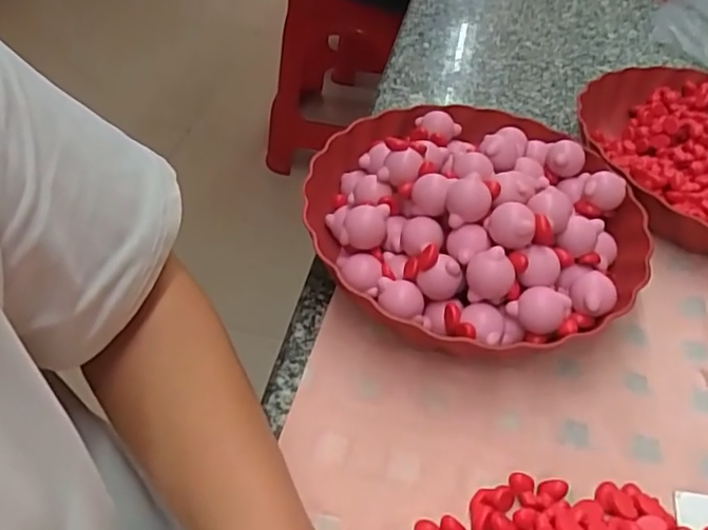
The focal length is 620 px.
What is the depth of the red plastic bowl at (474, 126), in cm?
45.4
